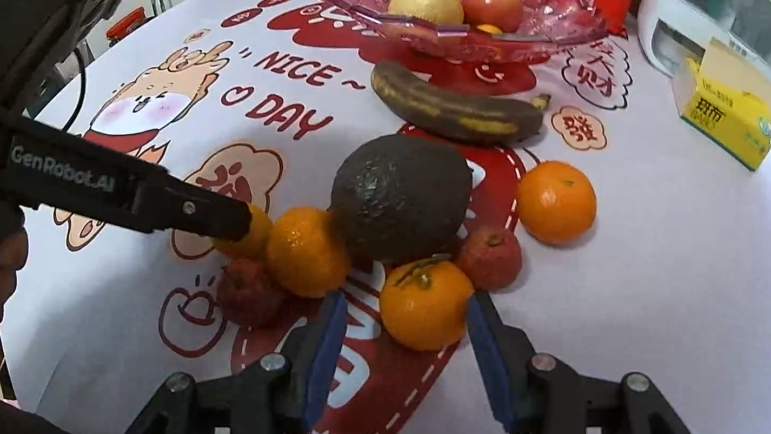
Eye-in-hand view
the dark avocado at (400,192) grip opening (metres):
0.06
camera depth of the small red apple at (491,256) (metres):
0.14
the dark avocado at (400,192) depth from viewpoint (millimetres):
123
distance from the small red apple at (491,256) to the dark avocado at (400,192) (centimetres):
5
